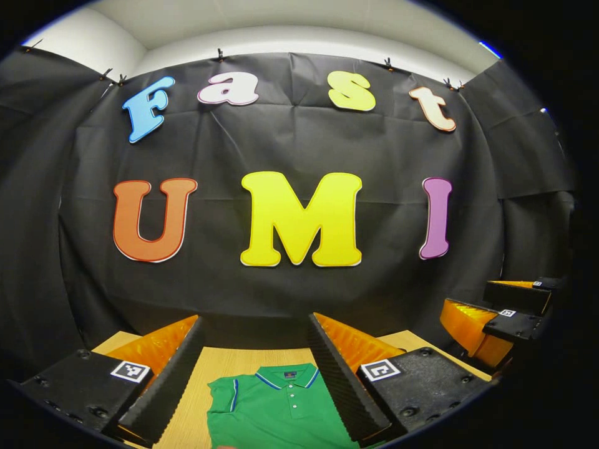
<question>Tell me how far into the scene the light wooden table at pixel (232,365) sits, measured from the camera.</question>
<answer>16.2 inches</answer>
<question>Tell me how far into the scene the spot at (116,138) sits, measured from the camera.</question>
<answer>16.7 inches</answer>
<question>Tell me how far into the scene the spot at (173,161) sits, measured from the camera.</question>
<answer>18.7 inches</answer>
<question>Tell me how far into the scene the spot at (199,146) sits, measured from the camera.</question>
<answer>19.2 inches</answer>
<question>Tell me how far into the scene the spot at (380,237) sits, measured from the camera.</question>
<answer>23.1 inches</answer>
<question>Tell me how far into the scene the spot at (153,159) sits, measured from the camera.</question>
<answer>18.2 inches</answer>
